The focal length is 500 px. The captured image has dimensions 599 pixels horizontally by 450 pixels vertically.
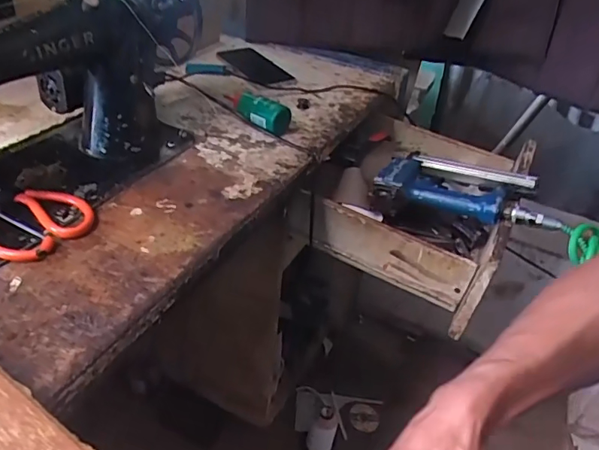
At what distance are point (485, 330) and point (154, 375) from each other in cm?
84.1

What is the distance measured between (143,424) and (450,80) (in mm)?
1375

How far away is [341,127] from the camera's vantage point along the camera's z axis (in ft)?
2.462

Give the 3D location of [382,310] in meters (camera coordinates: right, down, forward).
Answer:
(0.229, 0.237, 1.393)

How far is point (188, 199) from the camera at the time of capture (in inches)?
22.43

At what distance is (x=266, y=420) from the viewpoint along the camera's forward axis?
3.471 ft

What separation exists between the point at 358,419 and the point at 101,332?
2.891 feet

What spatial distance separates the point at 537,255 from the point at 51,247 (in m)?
1.066

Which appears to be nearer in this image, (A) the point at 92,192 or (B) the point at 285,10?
(A) the point at 92,192

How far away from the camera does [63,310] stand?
424 mm

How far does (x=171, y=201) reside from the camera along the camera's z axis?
0.564 m

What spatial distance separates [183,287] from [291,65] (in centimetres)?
53.9

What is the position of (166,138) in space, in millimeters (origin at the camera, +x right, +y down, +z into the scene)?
(-178, -116, 664)

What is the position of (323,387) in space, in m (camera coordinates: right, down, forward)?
(0.058, 0.391, 1.208)

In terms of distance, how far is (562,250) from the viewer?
1.154 metres

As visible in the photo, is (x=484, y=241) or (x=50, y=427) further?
(x=484, y=241)

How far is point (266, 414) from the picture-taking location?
3.464ft

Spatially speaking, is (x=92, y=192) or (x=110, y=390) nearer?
(x=92, y=192)

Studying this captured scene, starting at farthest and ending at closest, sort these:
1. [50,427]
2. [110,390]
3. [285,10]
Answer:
[110,390] > [285,10] > [50,427]

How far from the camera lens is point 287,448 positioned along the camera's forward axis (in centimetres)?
107.9

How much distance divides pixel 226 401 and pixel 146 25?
0.782m

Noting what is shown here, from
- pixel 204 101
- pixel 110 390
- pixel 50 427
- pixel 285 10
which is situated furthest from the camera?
pixel 110 390

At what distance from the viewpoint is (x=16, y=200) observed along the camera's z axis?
1.725 feet
